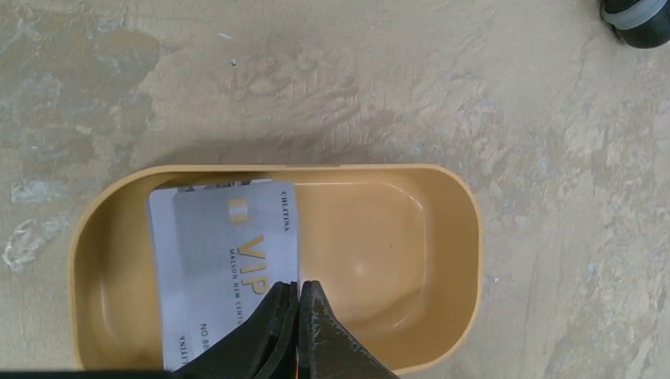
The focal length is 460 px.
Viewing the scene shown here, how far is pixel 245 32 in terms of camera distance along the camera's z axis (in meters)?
0.224

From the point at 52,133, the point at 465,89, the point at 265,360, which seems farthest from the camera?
the point at 465,89

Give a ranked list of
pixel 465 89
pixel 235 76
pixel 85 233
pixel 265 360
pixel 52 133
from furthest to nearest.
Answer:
pixel 465 89 → pixel 235 76 → pixel 52 133 → pixel 85 233 → pixel 265 360

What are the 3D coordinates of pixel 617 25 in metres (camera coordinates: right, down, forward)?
(0.198, -0.114, 0.327)

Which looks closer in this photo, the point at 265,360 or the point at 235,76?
the point at 265,360

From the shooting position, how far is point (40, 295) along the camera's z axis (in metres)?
0.188

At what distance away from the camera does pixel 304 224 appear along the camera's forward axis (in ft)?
0.775

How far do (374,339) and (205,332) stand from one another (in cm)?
9.8

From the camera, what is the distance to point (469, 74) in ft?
0.935

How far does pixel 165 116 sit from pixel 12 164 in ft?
0.213

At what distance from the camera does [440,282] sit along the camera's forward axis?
25.8 centimetres

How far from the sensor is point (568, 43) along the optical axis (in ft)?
1.059

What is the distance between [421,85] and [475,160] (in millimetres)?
60

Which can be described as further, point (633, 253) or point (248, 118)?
point (633, 253)

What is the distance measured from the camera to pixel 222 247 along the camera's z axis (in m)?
0.194

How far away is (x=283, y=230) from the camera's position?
20.5 centimetres

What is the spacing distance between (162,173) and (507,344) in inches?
10.01

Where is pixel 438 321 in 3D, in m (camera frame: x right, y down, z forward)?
(0.057, 0.073, 0.248)

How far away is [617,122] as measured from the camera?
0.349 metres

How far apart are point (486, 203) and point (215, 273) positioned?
181 mm

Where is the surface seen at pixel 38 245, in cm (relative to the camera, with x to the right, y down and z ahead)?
(-12.6, 2.4, 18.7)

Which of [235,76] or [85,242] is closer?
[85,242]
